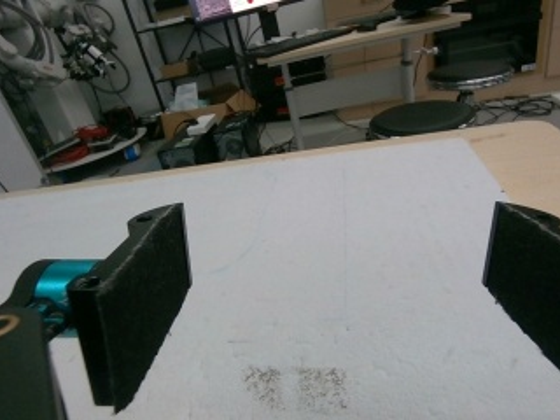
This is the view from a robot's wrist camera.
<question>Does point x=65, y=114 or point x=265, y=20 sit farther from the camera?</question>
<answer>Point x=65, y=114.</answer>
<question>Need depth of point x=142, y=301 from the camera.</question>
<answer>~0.08 metres.</answer>
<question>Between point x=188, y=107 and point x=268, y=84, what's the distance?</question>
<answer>~0.61 metres.</answer>
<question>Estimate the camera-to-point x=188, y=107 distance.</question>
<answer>~2.72 metres.</answer>
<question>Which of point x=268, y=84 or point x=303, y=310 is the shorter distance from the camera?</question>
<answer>Point x=303, y=310.</answer>
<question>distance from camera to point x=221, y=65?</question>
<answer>~2.98 metres.</answer>
